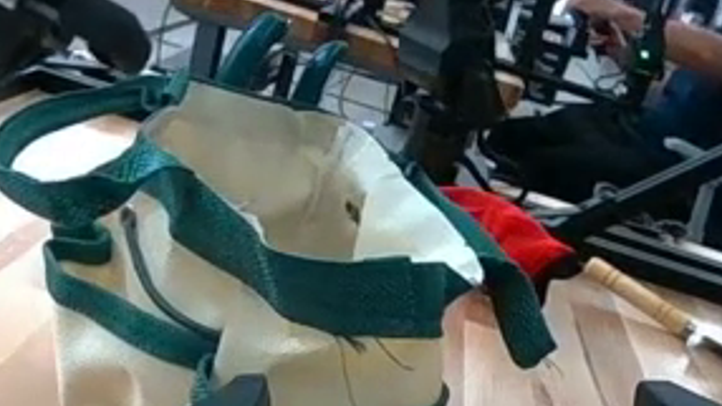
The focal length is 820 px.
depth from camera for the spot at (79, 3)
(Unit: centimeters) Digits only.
48.0
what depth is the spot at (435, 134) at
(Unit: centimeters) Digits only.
73.0
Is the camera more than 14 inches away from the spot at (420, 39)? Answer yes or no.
yes
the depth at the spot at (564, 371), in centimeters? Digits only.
48.5
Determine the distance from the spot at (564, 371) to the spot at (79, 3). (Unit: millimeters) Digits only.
354
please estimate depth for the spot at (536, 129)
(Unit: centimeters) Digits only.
208.5
